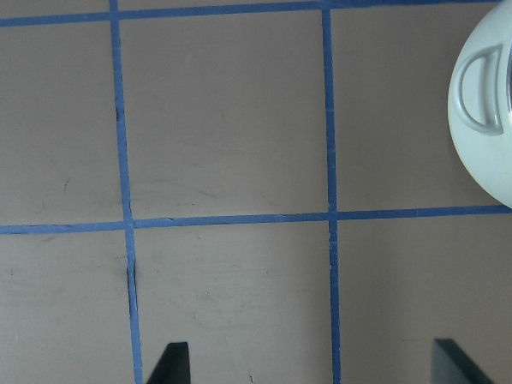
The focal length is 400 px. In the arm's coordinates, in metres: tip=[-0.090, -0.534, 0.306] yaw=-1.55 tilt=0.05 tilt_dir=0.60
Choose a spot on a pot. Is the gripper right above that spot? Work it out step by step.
Pot: pixel (492, 129)
Going straight down, the gripper lands at: (294, 239)
Error right in the picture ≈ 0.166 m
Error up in the picture ≈ 0.110 m
Picture right, in the arm's axes = (cos(yaw), sin(yaw)) = (cos(-1.55), sin(-1.55)) = (0.021, -1.000)
Picture up, in the arm's axes = (-sin(yaw), cos(yaw)) = (1.000, 0.021)
Move = error right × picture right + error up × picture up = 0.166 × (0.021, -1.000) + 0.110 × (1.000, 0.021) = (0.113, -0.164) m
Target = tip + move = (-0.090, -0.534) + (0.113, -0.164) = (0.023, -0.698) m
Length of the move = √(0.113² + (-0.164)²) = 0.199 m
Lined up (within 0.02 m)? 0.199 ≥ 0.02, so no
